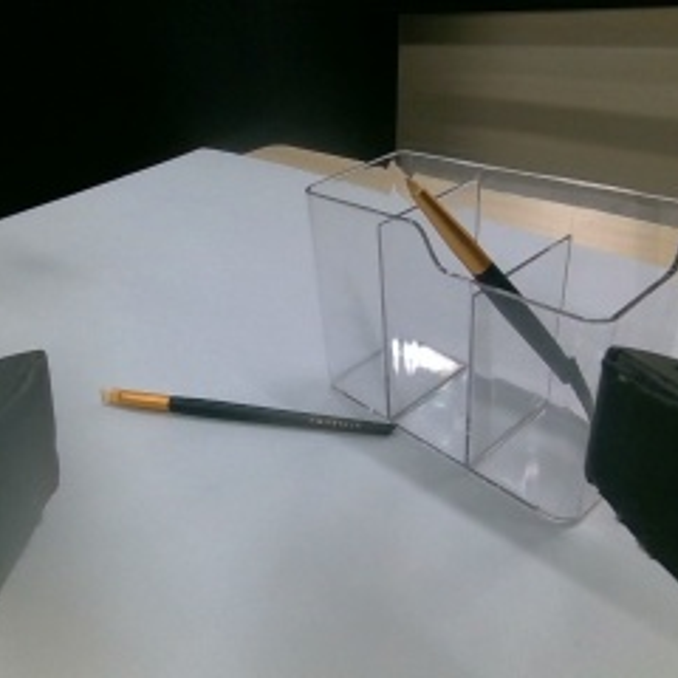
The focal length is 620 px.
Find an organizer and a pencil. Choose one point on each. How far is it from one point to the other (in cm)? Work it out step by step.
Organizer: at (433, 360), depth: about 22.8 cm
Pencil: at (120, 396), depth: about 30.8 cm
Difference in the image plane: about 13.7 cm
Depth difference = 30.8 - 22.8 = 8.0 cm
Total distance = sqrt(difference in the image plane^2 + depth difference^2) = sqrt(13.7^2 + 8.0^2) = 15.9 cm
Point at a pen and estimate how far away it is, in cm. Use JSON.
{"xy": [470, 252], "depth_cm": 18.9}
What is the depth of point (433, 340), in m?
0.22
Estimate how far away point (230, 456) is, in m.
0.27
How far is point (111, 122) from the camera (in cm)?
94.0
